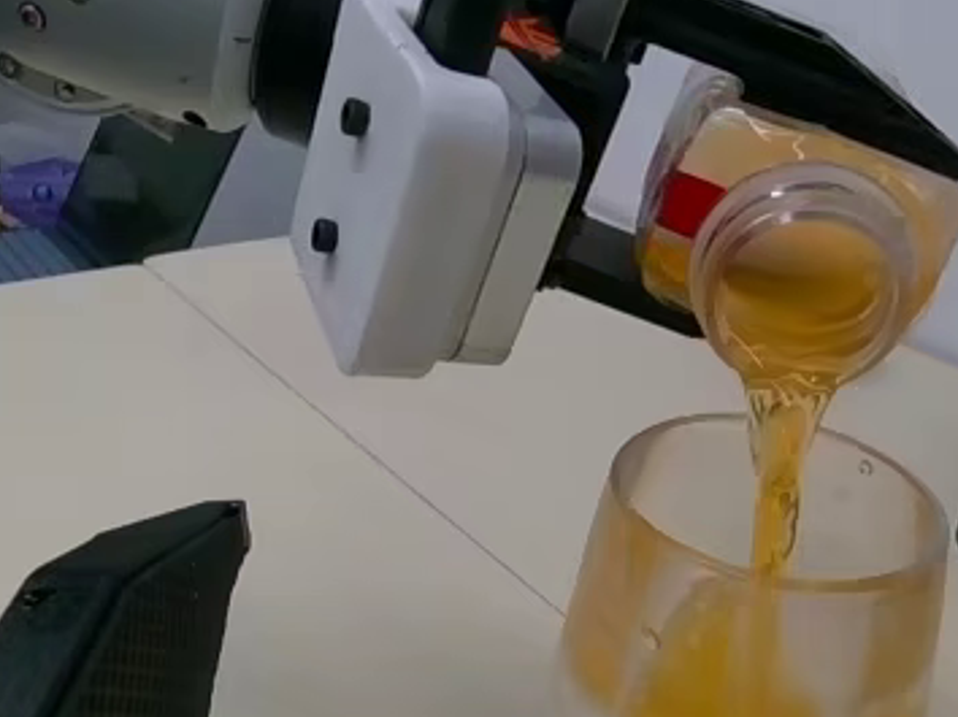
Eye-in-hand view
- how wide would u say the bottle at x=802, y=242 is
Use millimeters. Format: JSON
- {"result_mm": 54}
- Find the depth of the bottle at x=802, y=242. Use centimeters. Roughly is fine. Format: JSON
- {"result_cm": 18}
